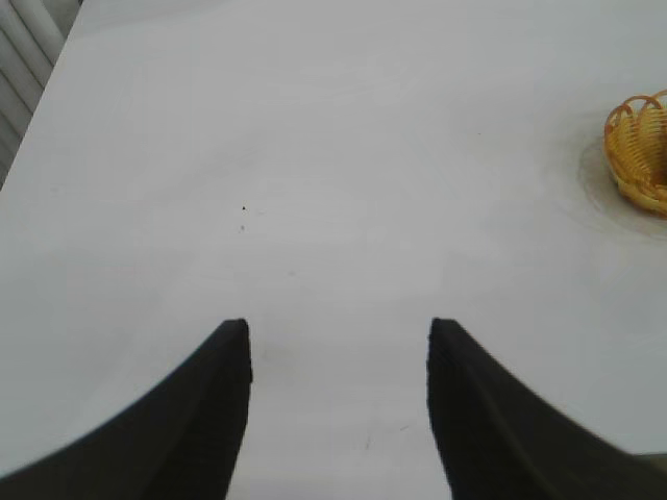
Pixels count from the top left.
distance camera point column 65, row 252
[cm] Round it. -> around 40 centimetres
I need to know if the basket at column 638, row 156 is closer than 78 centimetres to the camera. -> yep
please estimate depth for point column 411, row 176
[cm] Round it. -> around 44 centimetres
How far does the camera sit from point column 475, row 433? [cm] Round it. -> around 9 centimetres
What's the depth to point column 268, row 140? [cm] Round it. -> around 47 centimetres
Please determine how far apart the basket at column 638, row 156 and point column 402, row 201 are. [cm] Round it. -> around 19 centimetres
